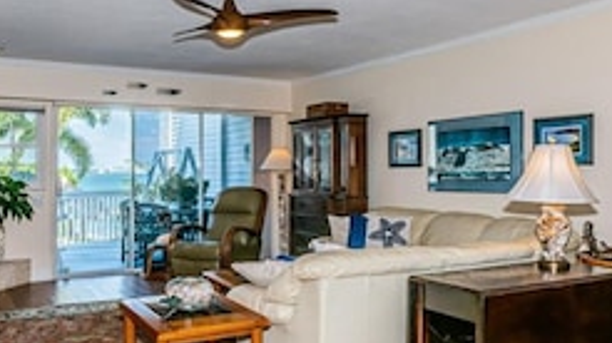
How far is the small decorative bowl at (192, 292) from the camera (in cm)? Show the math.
Opposite edges: (165, 295), (218, 295)
Actual size ≈ 26.0 cm
Size in pixels = 218 − 165 = 53 px
Focal length ≈ 630 px
Distance from the camera = focal length × actual size / size in pixels = 630 × 26.0 / 53 = 309.1 cm
